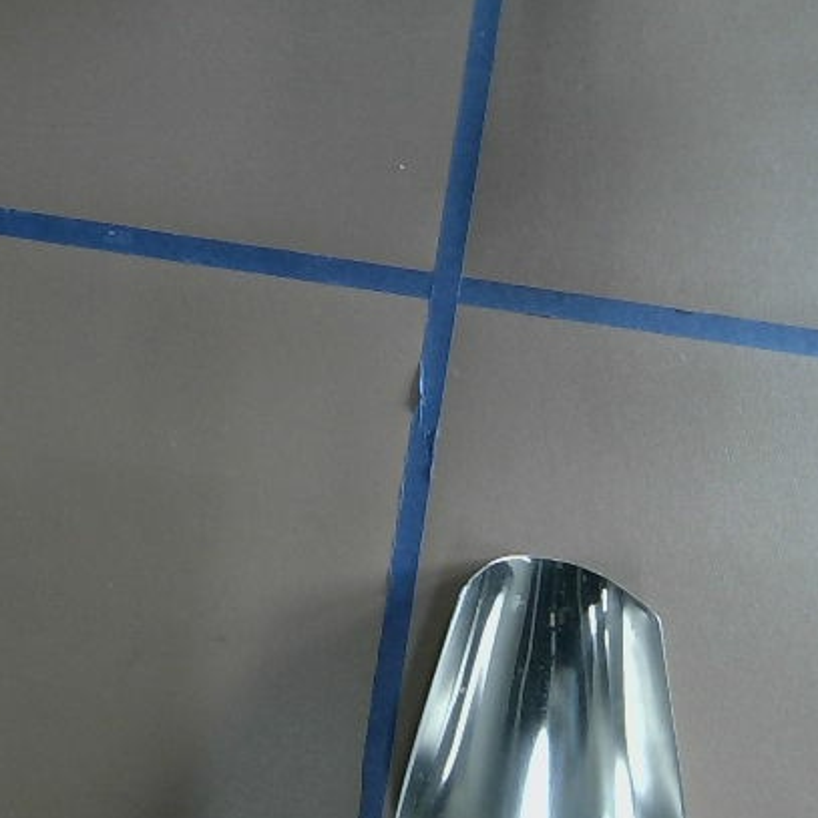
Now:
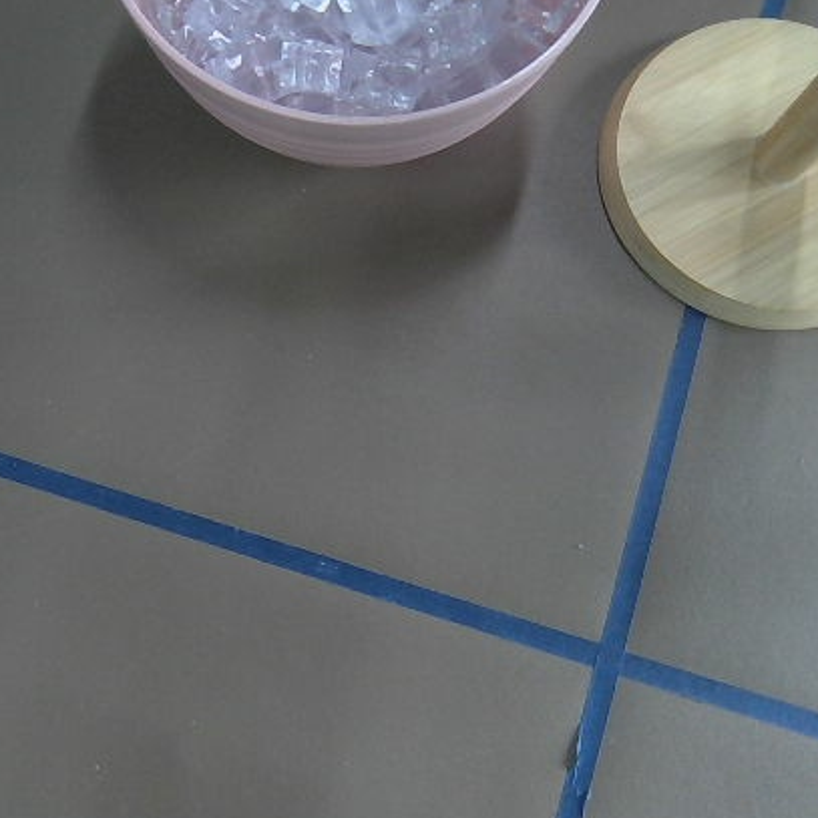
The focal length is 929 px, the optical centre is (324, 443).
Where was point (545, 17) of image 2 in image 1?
out of view
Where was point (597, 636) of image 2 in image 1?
[430, 264]
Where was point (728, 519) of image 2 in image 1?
[564, 110]
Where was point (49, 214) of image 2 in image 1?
out of view
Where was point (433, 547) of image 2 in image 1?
[234, 195]
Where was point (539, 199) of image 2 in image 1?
out of view
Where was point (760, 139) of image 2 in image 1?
out of view
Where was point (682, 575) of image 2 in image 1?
[517, 182]
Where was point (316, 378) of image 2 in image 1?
[68, 17]
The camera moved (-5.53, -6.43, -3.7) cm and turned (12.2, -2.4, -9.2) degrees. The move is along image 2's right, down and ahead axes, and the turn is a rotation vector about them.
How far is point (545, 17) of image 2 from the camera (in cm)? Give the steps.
Same point in image 1: out of view, so can't triangulate
Depth: about 37.4 cm
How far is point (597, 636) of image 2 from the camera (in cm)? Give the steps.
Same point in image 1: (430, 264)
Lens distortion: small
With the camera's turn undone = (430, 264) rotated by (-12.2, 2.4, 9.2) degrees = (479, 485)
Shift in y = 485 - 636 = -151 px
Pixels from centre = 485 - 443 = 42 px
Depth = (focal length * move down - pixels from centre * move ahead) / shift = (929 * (-6.43) - 42 * (-3.7)) / (-151) = (-5973.47 - (-155.4)) / (-151) = -5818.07 / (-151) = 38.5 cm
